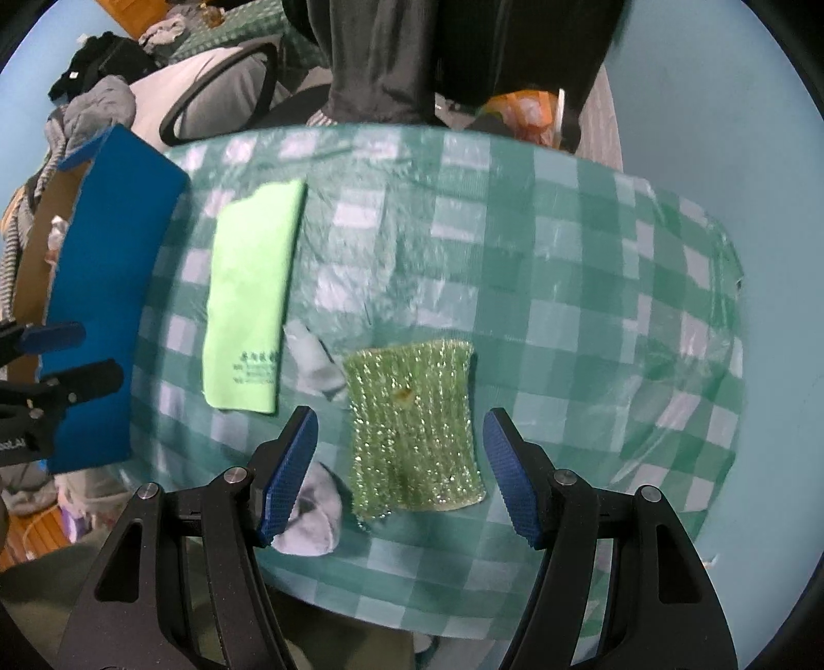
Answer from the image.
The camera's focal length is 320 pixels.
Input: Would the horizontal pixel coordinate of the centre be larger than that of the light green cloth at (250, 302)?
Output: Yes
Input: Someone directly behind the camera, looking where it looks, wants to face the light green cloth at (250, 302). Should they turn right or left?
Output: Left
